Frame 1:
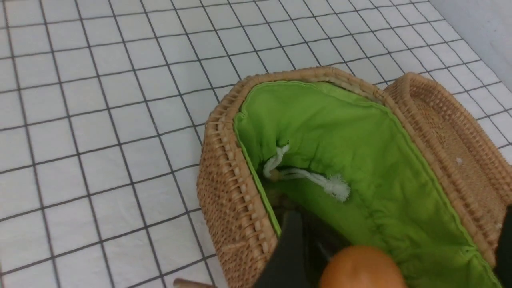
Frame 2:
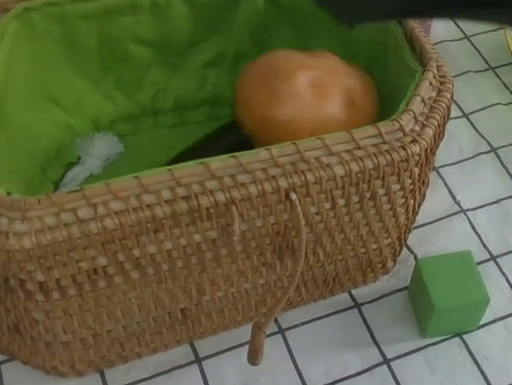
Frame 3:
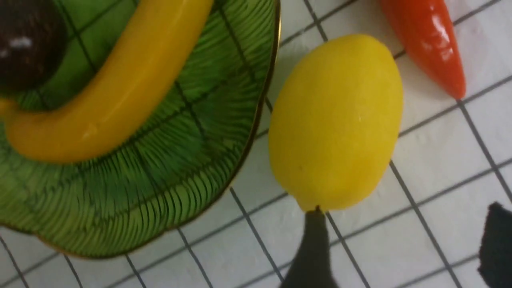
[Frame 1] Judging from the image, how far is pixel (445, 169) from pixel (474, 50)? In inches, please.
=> 15.9
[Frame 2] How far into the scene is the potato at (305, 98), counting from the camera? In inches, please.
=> 17.0
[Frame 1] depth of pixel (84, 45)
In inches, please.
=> 17.9
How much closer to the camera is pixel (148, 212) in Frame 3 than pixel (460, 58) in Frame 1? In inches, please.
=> 13.3
